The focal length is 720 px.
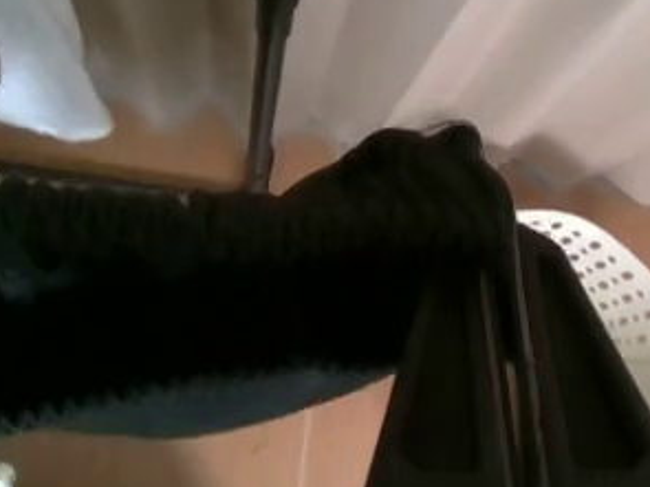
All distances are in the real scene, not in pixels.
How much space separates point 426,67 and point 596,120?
334 millimetres

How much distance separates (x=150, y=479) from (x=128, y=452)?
54 millimetres

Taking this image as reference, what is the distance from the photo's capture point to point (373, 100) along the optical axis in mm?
1107

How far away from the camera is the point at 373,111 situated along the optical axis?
1131 mm

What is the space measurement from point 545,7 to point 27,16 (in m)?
0.554

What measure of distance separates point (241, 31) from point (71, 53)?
296 mm

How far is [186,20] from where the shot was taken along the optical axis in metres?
1.050

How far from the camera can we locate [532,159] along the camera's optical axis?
1.314 meters

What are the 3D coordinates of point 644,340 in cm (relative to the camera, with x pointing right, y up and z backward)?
(50.2, -15.2, -106.5)

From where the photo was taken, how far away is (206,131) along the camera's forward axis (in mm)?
1338

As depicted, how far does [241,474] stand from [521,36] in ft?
2.623

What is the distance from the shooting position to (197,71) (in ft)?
3.960

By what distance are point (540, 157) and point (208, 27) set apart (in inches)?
24.24

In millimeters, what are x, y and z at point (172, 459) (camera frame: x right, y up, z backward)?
(-238, -346, -1183)

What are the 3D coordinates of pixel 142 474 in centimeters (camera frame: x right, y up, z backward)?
(-28.2, -36.4, -116.6)

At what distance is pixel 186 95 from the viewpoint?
125.8cm

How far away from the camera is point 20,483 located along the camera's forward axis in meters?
1.133

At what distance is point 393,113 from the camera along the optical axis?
110.2 cm
